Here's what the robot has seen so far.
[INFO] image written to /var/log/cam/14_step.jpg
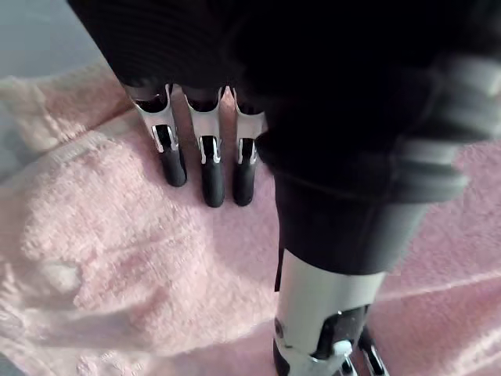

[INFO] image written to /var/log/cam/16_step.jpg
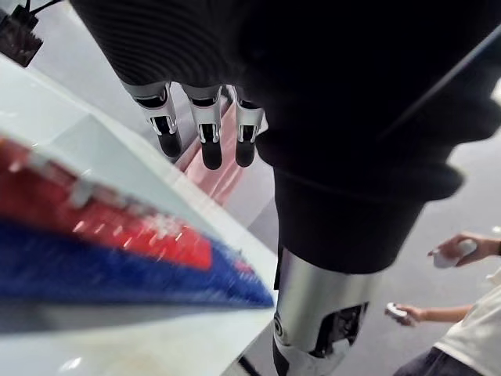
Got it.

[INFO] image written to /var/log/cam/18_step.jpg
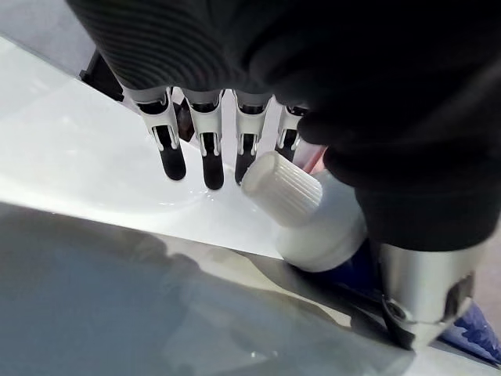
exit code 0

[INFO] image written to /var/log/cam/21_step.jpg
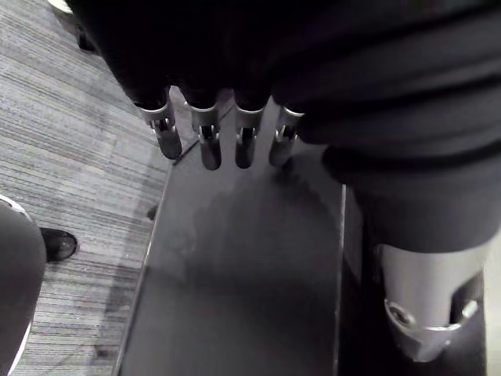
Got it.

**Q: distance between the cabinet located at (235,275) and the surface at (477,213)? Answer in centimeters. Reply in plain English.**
Close to 15.6 cm.

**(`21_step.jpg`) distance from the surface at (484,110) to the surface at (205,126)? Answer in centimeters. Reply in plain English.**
~12.7 cm

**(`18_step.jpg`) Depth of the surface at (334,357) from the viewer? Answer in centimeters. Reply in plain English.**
Roughly 11.1 cm.

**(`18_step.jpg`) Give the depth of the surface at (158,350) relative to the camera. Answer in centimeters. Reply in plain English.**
6.3 cm from the camera.

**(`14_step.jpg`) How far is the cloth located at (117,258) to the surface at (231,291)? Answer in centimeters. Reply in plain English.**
About 6.9 cm, straight-line.

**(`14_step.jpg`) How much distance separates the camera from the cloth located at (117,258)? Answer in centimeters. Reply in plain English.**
Around 13.2 cm.

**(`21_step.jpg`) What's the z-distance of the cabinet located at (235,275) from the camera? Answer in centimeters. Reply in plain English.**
The cabinet located at (235,275) sits about 18.6 cm away.

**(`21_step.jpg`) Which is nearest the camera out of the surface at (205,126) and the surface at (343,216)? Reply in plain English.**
The surface at (343,216) sits closer.

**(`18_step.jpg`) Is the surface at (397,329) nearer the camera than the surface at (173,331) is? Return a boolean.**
False

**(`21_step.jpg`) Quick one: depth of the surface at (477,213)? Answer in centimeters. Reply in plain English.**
I'd say 6.4 cm.

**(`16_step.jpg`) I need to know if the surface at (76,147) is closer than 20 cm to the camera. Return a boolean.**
False

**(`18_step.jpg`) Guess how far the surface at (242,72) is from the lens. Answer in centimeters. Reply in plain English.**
Maybe 5.9 cm.

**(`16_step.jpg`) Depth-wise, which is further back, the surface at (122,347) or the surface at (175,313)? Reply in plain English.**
The surface at (175,313).

